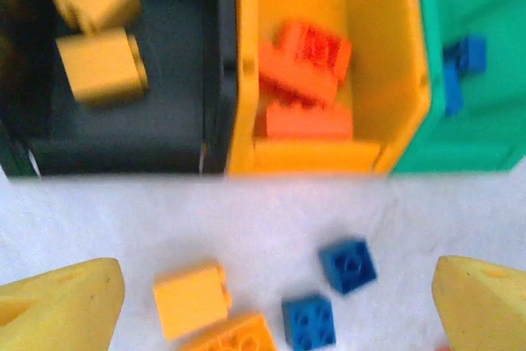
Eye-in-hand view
the green bin at x=500, y=64 fingertip range = 11.6 in
fingertip centering move for the orange-yellow bin at x=386, y=37 = 3.1 in right, 1.3 in up
fingertips to the orange-yellow bin at x=386, y=37 along approach axis = 7.3 in
the black bin at x=175, y=108 lateral side vs the fingertips = left
